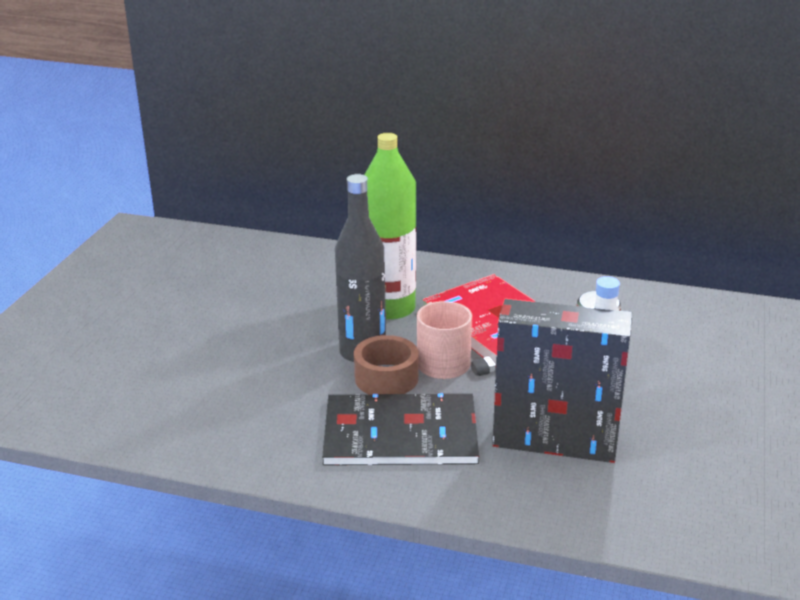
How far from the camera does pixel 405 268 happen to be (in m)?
1.766

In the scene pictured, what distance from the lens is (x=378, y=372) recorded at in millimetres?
1594

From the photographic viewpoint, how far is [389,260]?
174.8 centimetres

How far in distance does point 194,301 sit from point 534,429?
688 mm

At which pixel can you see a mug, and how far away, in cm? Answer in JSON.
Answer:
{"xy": [444, 345], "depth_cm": 162.5}

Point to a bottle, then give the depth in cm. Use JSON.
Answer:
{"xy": [359, 273], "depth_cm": 161.2}

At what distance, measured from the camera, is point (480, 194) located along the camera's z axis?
2092mm

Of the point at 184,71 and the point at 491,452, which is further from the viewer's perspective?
the point at 184,71

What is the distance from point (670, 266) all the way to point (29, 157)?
3.060 metres

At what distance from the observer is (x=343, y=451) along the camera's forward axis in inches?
58.44

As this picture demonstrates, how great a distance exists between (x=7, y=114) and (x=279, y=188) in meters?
2.967

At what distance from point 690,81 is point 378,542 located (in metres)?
1.207

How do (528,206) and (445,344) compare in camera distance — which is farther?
(528,206)

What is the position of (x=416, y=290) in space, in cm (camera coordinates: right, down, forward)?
(2.9, -1.7, 188.9)

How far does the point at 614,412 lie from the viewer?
1.435 m

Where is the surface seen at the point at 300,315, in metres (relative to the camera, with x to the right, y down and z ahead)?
(-0.169, 0.026, 1.820)

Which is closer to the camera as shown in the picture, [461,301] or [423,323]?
[423,323]

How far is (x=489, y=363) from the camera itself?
5.450ft

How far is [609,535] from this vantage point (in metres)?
1.357
